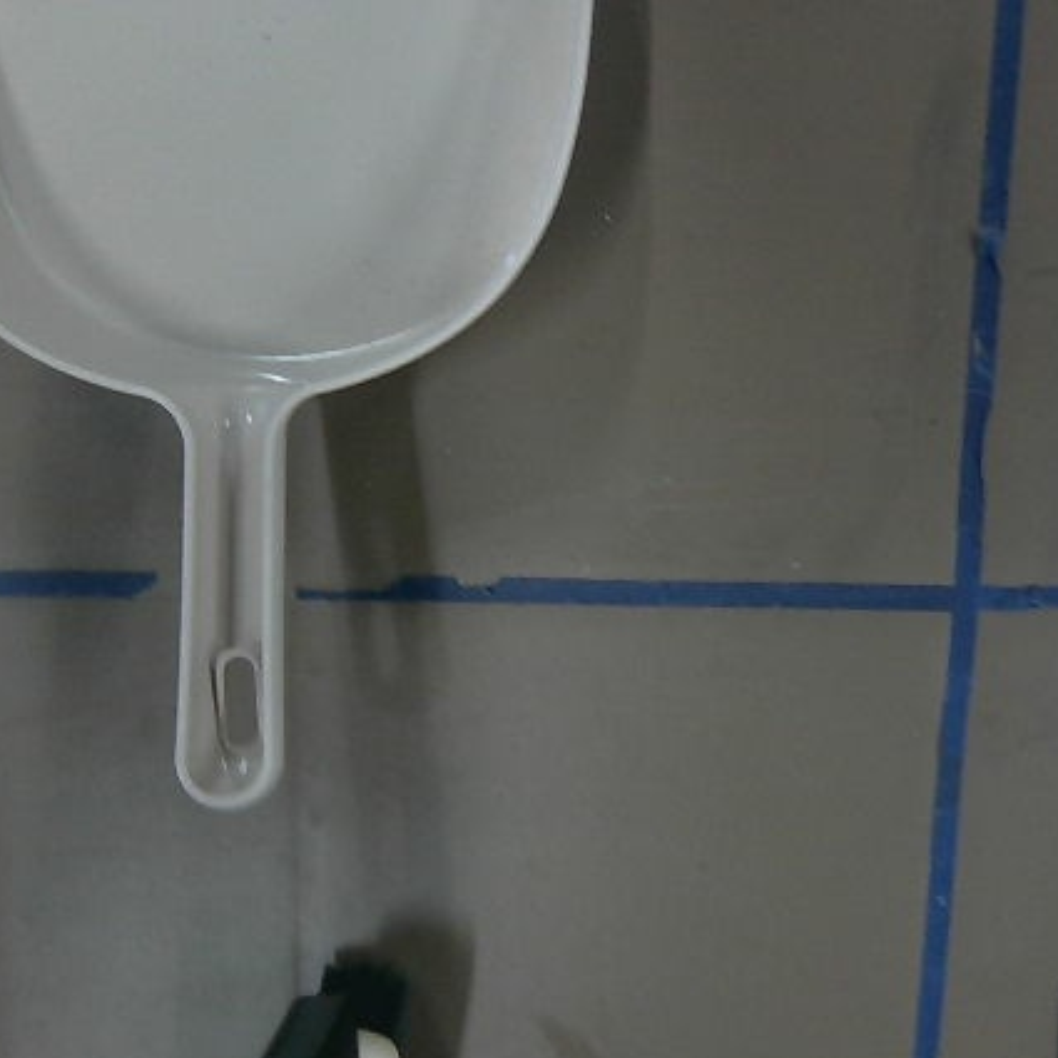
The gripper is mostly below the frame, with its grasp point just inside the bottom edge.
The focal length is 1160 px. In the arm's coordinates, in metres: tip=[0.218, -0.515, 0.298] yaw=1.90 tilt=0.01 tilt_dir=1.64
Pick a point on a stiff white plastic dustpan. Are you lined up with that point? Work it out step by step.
Stiff white plastic dustpan: at (225, 210)
Where the gripper would land: (636, 654)
Offset right in the image ≈ -0.149 m
Offset up in the image ≈ 0.173 m
Image right, in the arm's axes = (cos(yaw), sin(yaw)) = (cos(1.90), sin(1.90)) = (-0.323, 0.946)
Image up, in the arm's axes = (-sin(yaw), cos(yaw)) = (-0.946, -0.323)
Move = offset right × image right + offset up × image up = -0.149 × (-0.323, 0.946) + 0.173 × (-0.946, -0.323) = (-0.116, -0.197) m
Goal = tip + move = (0.218, -0.515) + (-0.116, -0.197) = (0.102, -0.712) m
Length of the move = √((-0.116)² + (-0.197)²) = 0.229 m
Lined up (within 0.02 m)? 0.229 ≥ 0.02, so no
